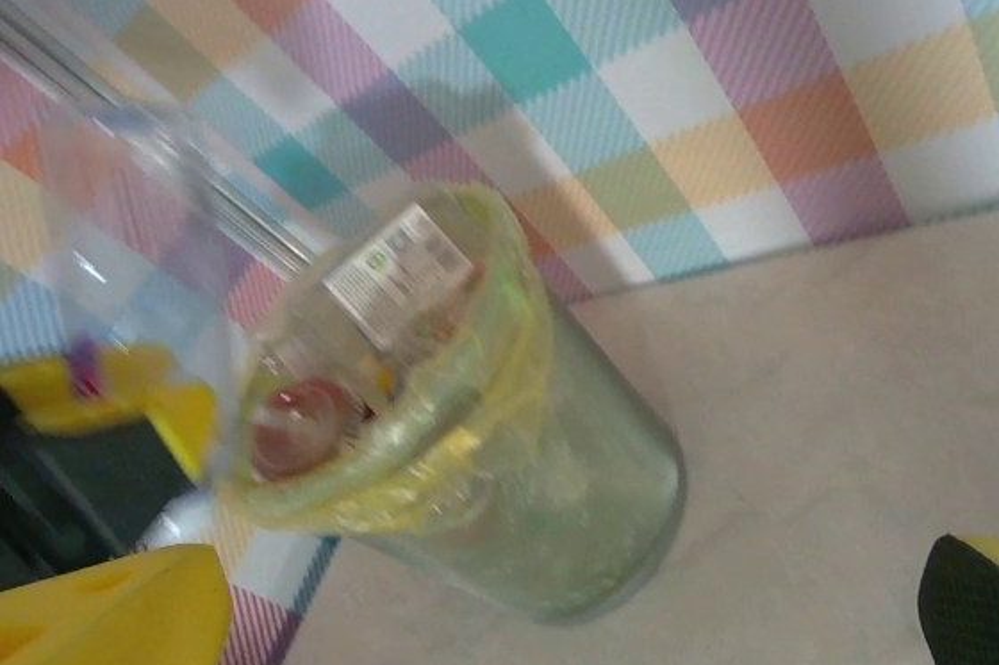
Left or right of the claw is the white label? Answer in JSON.

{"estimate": "left"}

Tell me how much farther the gripper must advance to line up with the white label. In cm, please. Answer in JSON.

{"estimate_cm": 38.4}

